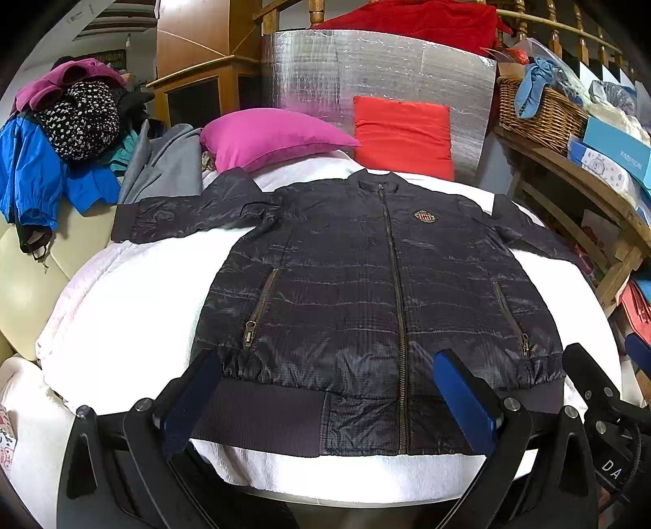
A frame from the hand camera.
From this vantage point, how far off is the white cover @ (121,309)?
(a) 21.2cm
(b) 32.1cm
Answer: b
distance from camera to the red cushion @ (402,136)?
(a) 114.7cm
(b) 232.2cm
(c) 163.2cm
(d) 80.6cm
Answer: d
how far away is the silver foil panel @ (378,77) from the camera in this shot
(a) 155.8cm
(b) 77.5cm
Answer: b
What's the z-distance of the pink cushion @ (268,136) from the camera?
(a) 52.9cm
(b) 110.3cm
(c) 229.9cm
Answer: a
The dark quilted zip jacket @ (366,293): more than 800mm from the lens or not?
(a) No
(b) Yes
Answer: a
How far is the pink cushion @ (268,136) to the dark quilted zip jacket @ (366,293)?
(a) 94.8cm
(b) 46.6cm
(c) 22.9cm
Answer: b
